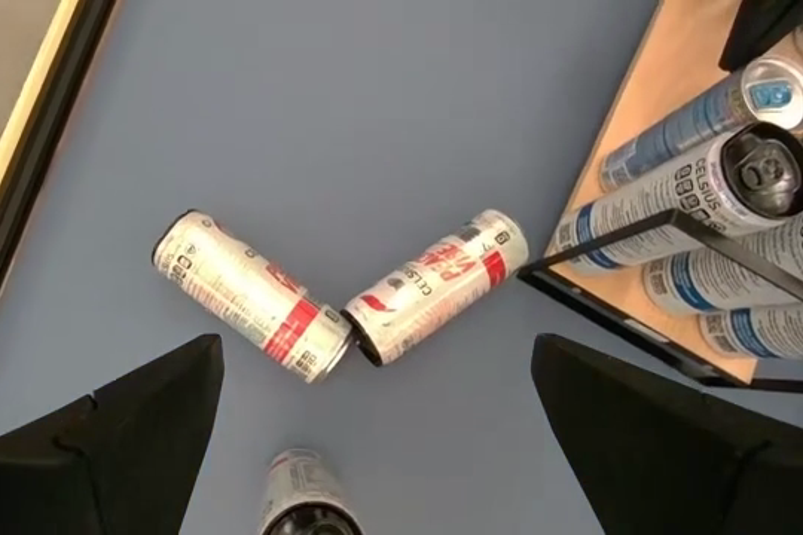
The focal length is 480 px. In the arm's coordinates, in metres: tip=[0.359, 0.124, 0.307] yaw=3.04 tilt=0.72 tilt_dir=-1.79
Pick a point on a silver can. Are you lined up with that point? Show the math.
Silver can: pixel (762, 94)
Where the gripper would land if lowered straight down: (312, 425)
Offset right in the picture ≈ 0.259 m
Offset up in the picture ≈ 0.181 m
Picture right, in the arm's axes = (cos(yaw), sin(yaw)) = (cos(3.04), sin(3.04)) = (-0.995, 0.101)
Picture up, in the arm's axes = (-sin(yaw), cos(yaw)) = (-0.101, -0.995)
Move = offset right * picture right + offset up * picture up = 0.259 * (-0.995, 0.101) + 0.181 * (-0.101, -0.995) = (-0.276, -0.154) m
Target = tip + move = (0.359, 0.124) + (-0.276, -0.154) = (0.083, -0.030) m
Length of the move = sqrt((-0.276)^2 + (-0.154)^2) = 0.316 m
Lined up (within 0.02 m)? 0.316 >= 0.02, so no
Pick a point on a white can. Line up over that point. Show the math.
White can: pixel (305, 504)
Where the gripper would land if lowered straight down: (312, 425)
Offset right in the picture ≈ -0.010 m
Offset up in the picture ≈ -0.045 m
Picture right, in the arm's axes = (cos(yaw), sin(yaw)) = (cos(3.04), sin(3.04)) = (-0.995, 0.101)
Picture up, in the arm's axes = (-sin(yaw), cos(yaw)) = (-0.101, -0.995)
Move = offset right * picture right + offset up * picture up = -0.010 * (-0.995, 0.101) + (-0.045) * (-0.101, -0.995) = (0.014, 0.044) m
Target = tip + move = (0.359, 0.124) + (0.014, 0.044) = (0.373, 0.168) m
Length of the move = sqrt(0.014^2 + 0.044^2) = 0.046 m
Lined up before the move (within 0.02 m)? 0.046 >= 0.02, so no
